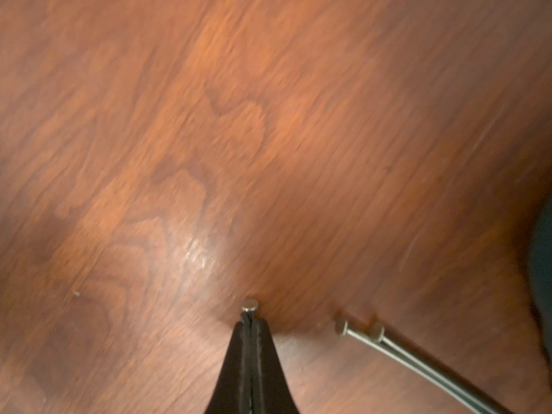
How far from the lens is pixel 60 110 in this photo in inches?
3.04

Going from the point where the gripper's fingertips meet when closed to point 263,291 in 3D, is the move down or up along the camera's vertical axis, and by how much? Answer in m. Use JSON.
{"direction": "up", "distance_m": 0.018}

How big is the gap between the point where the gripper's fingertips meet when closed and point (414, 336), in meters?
0.062

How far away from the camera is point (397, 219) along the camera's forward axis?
86 mm

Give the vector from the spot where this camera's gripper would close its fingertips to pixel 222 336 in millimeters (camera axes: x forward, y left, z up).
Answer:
(2, 14, -2)

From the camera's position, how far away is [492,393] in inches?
3.99

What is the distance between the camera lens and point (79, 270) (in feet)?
0.299

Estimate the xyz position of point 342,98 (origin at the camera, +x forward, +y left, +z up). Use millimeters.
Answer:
(78, -21, 33)

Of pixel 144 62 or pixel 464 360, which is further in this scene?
pixel 464 360

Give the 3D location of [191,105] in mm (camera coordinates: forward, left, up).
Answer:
(78, 30, 33)

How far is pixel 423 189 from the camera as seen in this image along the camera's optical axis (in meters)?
0.084

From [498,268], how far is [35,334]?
0.195m

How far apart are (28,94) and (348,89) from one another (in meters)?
0.114

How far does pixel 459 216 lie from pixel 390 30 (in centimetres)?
6.1

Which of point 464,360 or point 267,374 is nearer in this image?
point 267,374

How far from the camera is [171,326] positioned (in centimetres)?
9.7

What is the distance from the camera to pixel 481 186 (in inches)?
3.30

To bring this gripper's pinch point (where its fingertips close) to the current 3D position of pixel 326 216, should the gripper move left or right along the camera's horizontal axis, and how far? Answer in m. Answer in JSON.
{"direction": "right", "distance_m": 0.027}

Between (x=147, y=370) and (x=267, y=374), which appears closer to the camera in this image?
(x=267, y=374)

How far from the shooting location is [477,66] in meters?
0.076

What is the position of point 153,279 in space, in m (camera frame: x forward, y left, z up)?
(0.092, 0.051, -0.028)

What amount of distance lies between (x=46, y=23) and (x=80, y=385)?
0.480 ft

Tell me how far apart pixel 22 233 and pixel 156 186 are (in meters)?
0.064

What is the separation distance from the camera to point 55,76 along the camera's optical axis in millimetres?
75

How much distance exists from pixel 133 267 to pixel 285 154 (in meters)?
0.075
